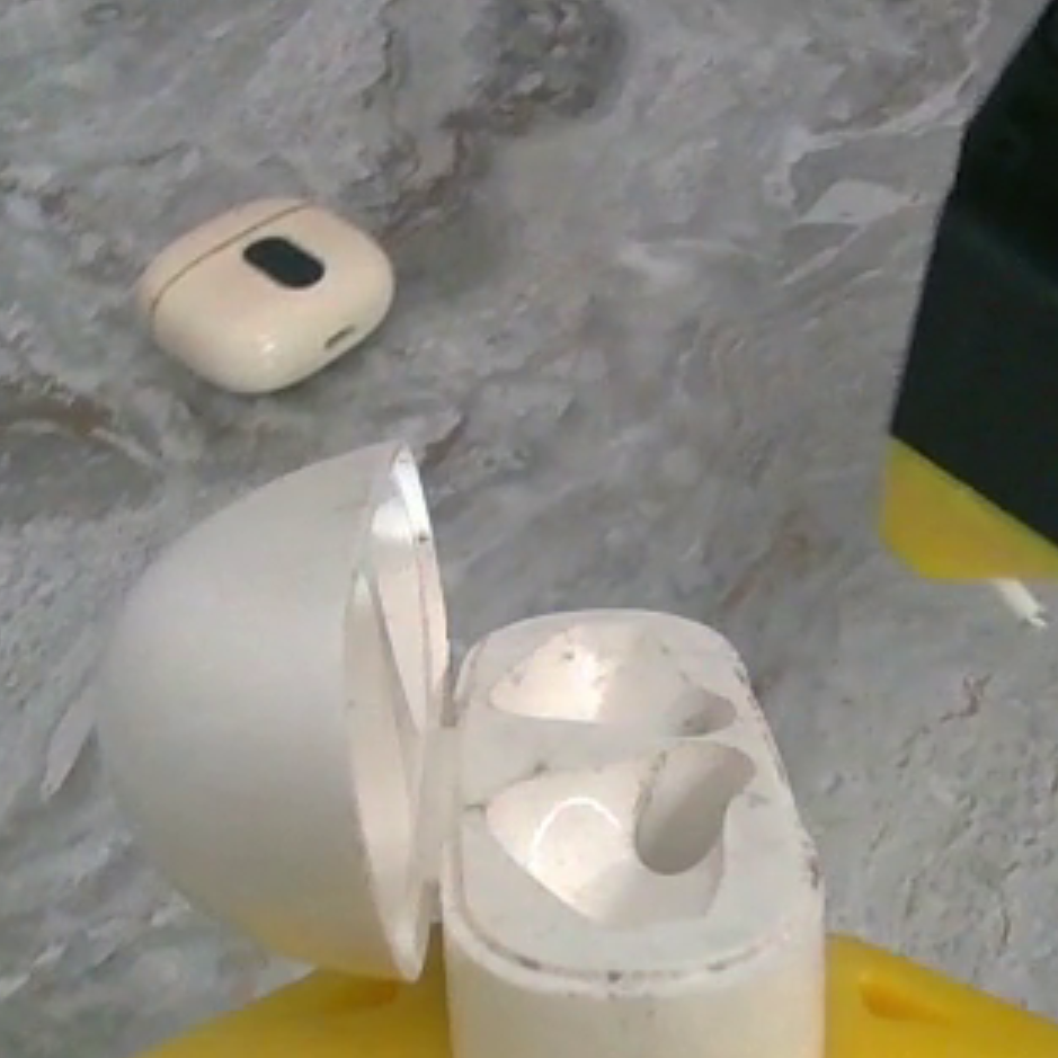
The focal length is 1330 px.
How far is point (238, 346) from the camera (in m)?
0.282
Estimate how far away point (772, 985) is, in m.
0.061
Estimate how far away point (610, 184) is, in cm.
36.9
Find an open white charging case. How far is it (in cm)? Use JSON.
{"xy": [613, 981], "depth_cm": 5.9}
